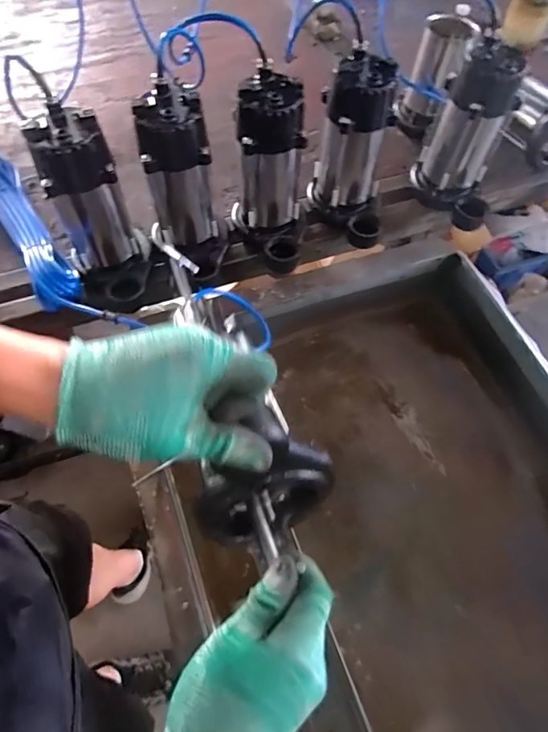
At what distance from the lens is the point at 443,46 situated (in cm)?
80.1

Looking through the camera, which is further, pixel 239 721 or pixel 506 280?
pixel 506 280

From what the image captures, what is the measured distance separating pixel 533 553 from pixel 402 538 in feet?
0.62

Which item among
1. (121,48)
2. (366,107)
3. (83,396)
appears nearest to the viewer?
(83,396)

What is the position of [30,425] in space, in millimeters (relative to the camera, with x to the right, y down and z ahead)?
(-686, 166, 1318)

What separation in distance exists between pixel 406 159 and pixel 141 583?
1.17 m

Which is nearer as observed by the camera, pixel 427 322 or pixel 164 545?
pixel 164 545

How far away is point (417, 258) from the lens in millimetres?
758

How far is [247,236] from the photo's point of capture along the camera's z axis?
74.8 centimetres

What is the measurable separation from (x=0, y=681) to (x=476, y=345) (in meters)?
0.73

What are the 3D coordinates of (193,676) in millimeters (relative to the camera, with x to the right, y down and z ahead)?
(-49, 188, 284)

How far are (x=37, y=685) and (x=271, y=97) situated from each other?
0.64 meters

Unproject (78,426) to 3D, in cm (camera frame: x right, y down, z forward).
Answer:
(-10.6, 3.3, 25.3)

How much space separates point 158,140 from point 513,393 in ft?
2.08

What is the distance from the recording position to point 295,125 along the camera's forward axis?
597mm

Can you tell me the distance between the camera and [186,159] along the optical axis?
0.59m

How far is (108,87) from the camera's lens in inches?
38.33

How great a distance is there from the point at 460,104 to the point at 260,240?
0.34 meters

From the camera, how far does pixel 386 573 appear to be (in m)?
0.70

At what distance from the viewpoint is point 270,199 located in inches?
31.24

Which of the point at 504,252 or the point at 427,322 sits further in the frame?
the point at 504,252

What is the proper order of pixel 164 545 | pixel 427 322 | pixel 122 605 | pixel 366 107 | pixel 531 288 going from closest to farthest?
pixel 164 545 < pixel 366 107 < pixel 427 322 < pixel 122 605 < pixel 531 288

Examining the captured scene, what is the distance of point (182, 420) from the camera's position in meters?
0.27
